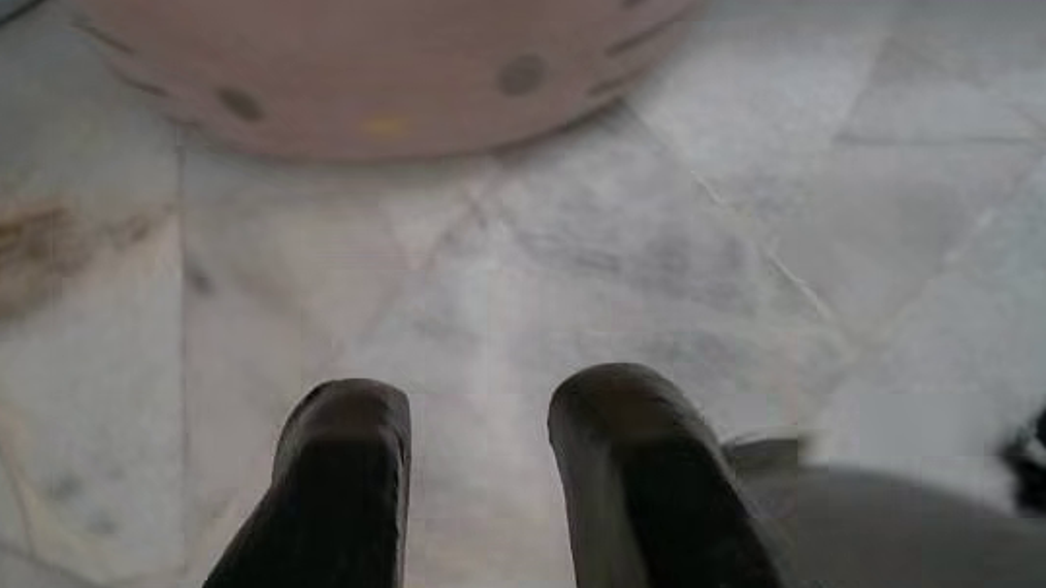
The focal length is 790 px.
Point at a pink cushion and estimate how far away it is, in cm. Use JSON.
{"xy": [336, 28], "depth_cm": 43.9}
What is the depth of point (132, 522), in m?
0.682
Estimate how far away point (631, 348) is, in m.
0.616
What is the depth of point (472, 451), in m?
0.636
